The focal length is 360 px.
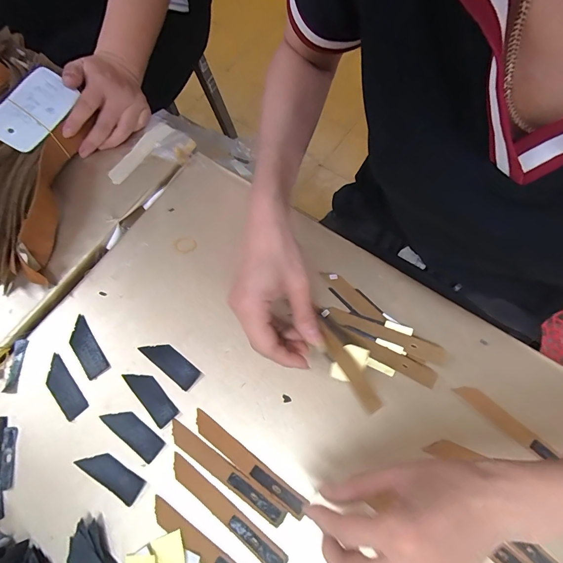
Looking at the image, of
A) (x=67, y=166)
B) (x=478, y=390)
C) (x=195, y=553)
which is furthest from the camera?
(x=67, y=166)

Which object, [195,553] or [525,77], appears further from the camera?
[195,553]

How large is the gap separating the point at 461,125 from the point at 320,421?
266 millimetres

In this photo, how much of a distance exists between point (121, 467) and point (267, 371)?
0.516ft

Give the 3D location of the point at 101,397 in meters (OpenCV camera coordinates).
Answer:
(-0.177, 0.114, 0.350)

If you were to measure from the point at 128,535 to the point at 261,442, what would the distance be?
135 millimetres

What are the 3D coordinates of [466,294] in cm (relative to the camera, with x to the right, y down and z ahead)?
(19.4, 1.3, 37.3)

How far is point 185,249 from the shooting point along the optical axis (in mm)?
401

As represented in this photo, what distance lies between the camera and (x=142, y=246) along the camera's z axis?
15.76 inches

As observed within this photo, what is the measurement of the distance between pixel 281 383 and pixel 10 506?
0.874 ft

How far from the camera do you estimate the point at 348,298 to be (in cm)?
37.1

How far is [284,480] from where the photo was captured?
0.316 metres

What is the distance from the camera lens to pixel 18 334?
1.232 feet

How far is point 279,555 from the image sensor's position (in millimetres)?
295

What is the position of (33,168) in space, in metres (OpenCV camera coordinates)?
(-0.275, -0.125, 0.393)

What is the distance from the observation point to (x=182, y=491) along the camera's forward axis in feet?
1.039

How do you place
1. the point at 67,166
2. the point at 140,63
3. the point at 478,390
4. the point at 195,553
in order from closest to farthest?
the point at 195,553
the point at 478,390
the point at 67,166
the point at 140,63

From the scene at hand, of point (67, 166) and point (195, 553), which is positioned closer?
point (195, 553)

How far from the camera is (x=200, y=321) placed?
371mm

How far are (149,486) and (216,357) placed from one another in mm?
126

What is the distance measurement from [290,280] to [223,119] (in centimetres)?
90.6

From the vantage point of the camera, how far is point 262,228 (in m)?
0.297

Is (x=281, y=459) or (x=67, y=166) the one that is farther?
(x=67, y=166)
